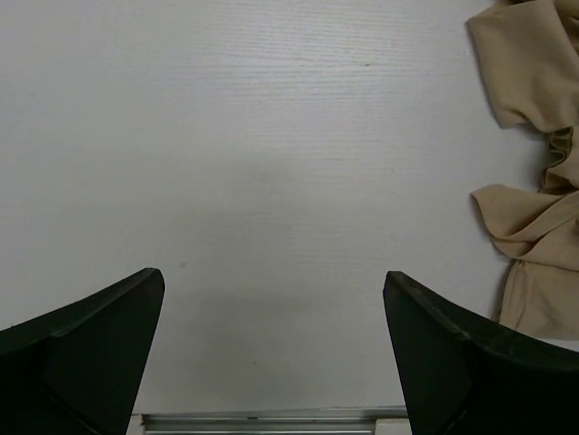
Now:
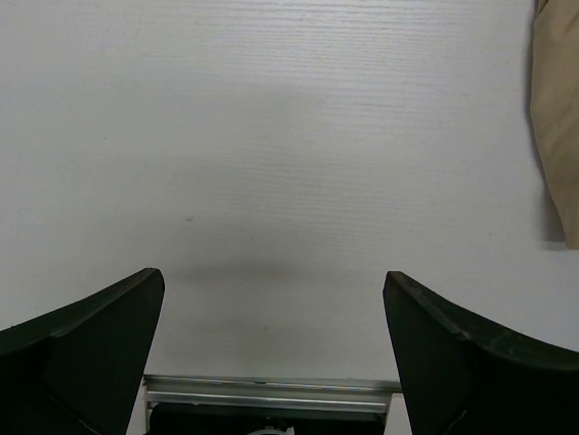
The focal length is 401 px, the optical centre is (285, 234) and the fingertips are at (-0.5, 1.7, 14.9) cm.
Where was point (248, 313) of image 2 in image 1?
[238, 349]
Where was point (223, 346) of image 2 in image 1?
[216, 382]
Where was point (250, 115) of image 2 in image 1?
[232, 173]
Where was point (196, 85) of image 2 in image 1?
[185, 150]
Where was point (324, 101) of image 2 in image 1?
[294, 159]
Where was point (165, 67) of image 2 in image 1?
[158, 137]
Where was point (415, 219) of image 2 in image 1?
[380, 254]
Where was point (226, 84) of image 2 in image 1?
[210, 148]
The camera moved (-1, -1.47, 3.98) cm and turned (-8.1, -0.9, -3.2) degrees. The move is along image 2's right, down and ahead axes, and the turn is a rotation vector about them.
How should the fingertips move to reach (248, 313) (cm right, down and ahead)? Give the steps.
Match in image 1: (238, 349)
Lens distortion: small
Without the rotation = (238, 349) rotated by (8.1, 0.9, 3.2) degrees = (241, 287)
Disparity in y = 287 - 313 = -26 px
Pixels from centre = 287 - 234 = 53 px
Depth = (focal length * move down - pixels from centre * move ahead) / disparity = (401 * (-1.47) - 53 * 3.98) / (-26) = (-589.47 - 210.94) / (-26) = -800.41 / (-26) = 30.8 cm
Right of the camera = (x - centre x) * depth / focal length = (248 - 285) * 30.8 / 401 = -2.8 cm
Down from the camera = (y - centre y) * depth / focal length = (313 - 234) * 30.8 / 401 = 6.1 cm
Offset = (right, down, depth) - fingertips = (-2.8, 6.1, 30.8) - (-0.5, 1.7, 14.9) = (-2.3, 4.4, 15.9) cm
Between the fingers? no
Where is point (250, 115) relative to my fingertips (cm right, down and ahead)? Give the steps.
Match in image 1: (232, 173)
Lens distortion: small
Without the rotation = (232, 173) rotated by (8.1, 0.9, 3.2) degrees = (242, 111)
Disparity in x = 242 - 250 = -8 px, too small to triangulate
Depth by eye ~ 27.0 cm
Right of the camera = (x - centre x) * depth / focal length = (250 - 285) * 27.0 / 401 = -2.4 cm
Down from the camera = (y - centre y) * depth / focal length = (115 - 234) * 27.0 / 401 = -8.0 cm
Offset = (right, down, depth) - fingertips = (-2.4, -8.0, 27.0) - (-0.5, 1.7, 14.9) = (-1.9, -9.7, 12.1) cm
Between the fingers? no
